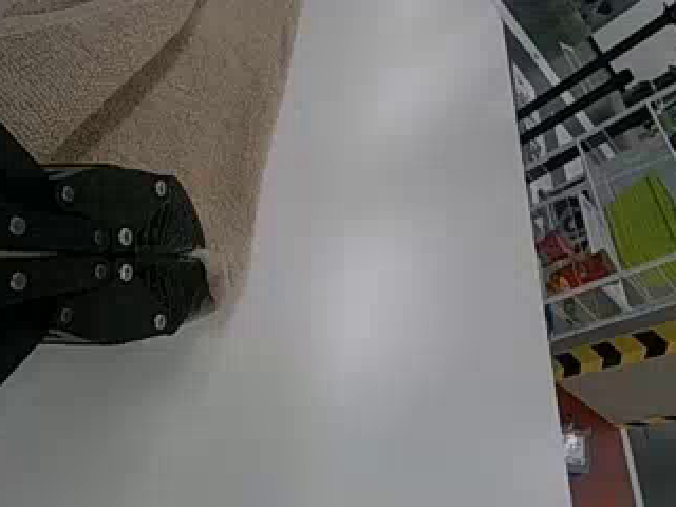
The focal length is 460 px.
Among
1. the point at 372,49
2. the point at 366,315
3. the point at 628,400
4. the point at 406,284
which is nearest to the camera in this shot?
the point at 366,315

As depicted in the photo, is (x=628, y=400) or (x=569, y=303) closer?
(x=569, y=303)

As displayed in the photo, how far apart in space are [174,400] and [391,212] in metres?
0.232

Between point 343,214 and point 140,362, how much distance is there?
0.177 metres

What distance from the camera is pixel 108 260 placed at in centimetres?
15.3

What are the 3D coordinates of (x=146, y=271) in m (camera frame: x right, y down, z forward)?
(-0.068, 0.006, 0.166)

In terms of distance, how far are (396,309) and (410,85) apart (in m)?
0.294

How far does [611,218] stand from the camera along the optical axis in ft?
5.229

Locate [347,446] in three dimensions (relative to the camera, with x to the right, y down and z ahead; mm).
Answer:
(5, 107, 253)

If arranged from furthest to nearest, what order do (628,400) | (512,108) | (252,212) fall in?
(628,400), (512,108), (252,212)

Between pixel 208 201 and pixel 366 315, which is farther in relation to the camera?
pixel 366 315

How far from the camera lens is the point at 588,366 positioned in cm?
213.2

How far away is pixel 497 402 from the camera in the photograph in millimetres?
369

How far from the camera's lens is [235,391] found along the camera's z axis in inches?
8.77

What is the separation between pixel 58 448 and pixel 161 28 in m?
0.209

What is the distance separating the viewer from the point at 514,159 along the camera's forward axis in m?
0.655

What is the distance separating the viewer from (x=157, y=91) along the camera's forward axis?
25.3 cm

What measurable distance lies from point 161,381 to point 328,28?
0.361 meters

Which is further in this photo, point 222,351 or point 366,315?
point 366,315

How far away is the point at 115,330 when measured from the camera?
0.501ft

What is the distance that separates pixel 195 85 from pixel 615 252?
1.635 meters

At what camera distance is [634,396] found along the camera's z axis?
2.251m

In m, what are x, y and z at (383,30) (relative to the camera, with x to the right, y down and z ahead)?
(0.052, -0.256, 0.521)
